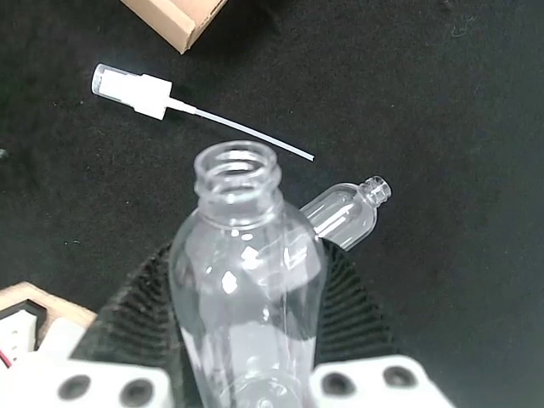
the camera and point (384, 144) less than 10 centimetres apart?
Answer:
no
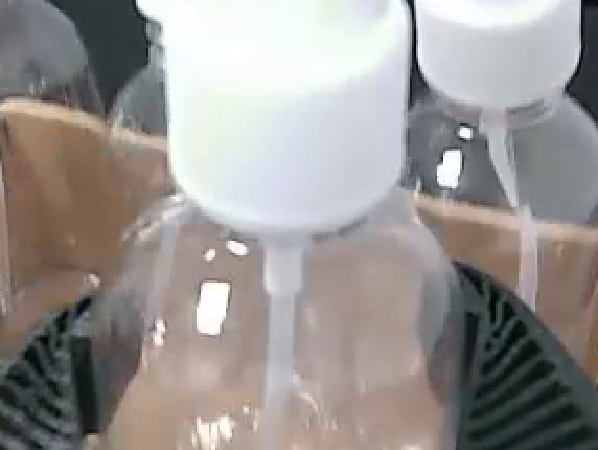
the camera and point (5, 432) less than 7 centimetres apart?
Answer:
no
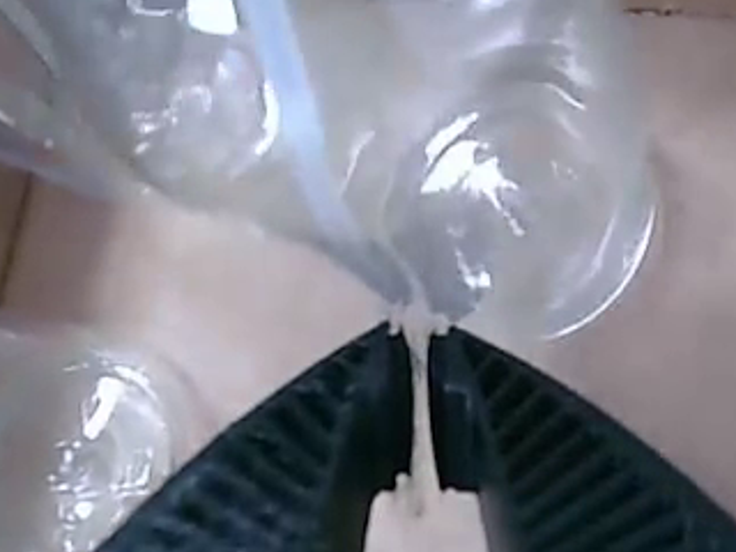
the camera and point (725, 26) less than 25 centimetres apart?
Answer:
yes
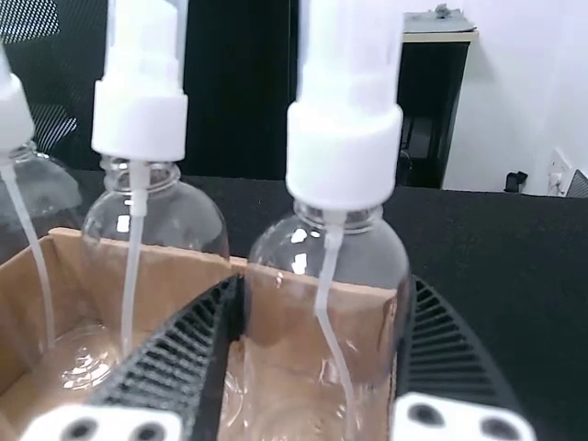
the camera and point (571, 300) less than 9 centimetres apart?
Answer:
no
